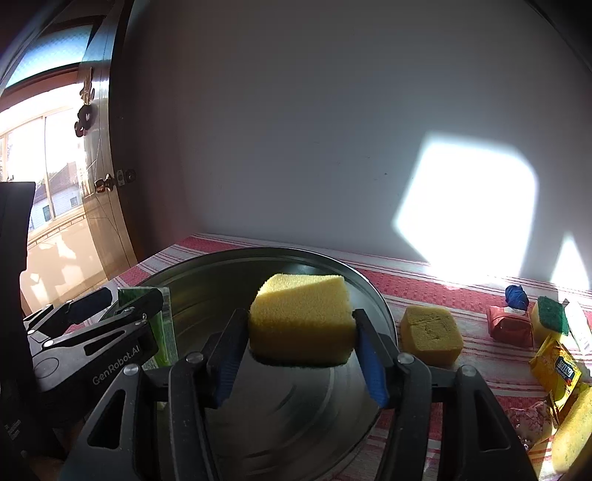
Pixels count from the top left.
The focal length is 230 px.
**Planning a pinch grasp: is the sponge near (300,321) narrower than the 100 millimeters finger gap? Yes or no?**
yes

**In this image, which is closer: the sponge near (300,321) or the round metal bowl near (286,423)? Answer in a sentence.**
Looking at the sponge near (300,321) and the round metal bowl near (286,423), what sits nearer the lens is the sponge.

